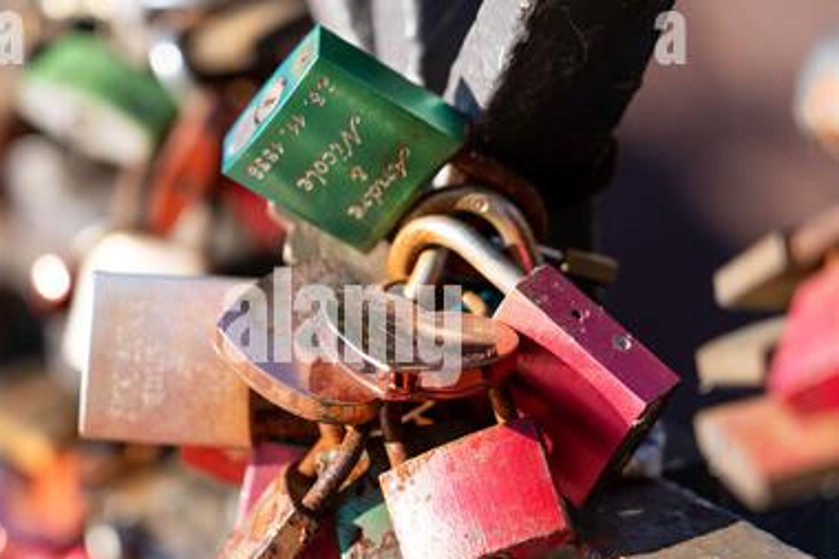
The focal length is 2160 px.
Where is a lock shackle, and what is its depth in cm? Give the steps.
Pixel: (453, 241)
Edge pixels: (396, 237), (524, 272)
Apparent size = √((524 − 396)² + (272 − 237)²) = 133 px
Physical size ≈ 2.4 cm
Distance from the camera = focal length × physical size / apparent size = 2160 × 2.4 / 133 = 39.0 cm
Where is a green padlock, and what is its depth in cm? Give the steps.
Pixel: (341, 140)
Edge pixels: (230, 131), (458, 151)
Apparent size = √((458 − 230)² + (151 − 131)²) = 229 px
Physical size ≈ 4.2 cm
Distance from the camera = focal length × physical size / apparent size = 2160 × 4.2 / 229 = 39.6 cm
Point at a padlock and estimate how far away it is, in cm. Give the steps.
Pixel: (555, 343)
Edge pixels: (440, 193), (630, 454)
Apparent size = √((630 − 440)² + (454 − 193)²) = 323 px
Physical size ≈ 5.6 cm
Distance from the camera = focal length × physical size / apparent size = 2160 × 5.6 / 323 = 37.4 cm
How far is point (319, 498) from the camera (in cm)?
39.6
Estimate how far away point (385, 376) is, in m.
0.363
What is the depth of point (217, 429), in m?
0.417
